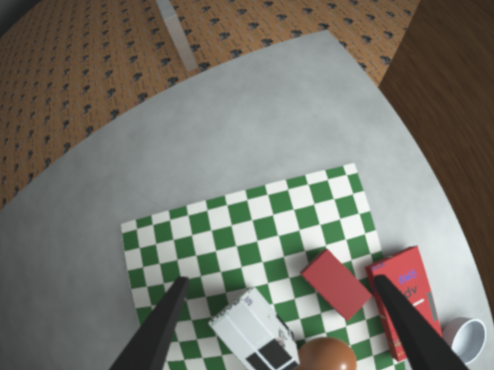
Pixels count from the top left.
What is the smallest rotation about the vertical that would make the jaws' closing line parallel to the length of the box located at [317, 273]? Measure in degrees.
47 degrees
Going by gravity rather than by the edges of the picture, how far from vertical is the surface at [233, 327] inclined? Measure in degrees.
90 degrees
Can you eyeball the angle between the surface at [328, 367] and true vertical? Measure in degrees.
67 degrees
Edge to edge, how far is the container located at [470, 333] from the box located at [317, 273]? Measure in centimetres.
13cm
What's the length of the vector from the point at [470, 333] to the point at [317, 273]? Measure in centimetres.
24cm
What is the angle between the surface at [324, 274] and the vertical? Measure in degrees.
90 degrees
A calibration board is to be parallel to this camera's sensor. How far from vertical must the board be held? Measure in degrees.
72 degrees
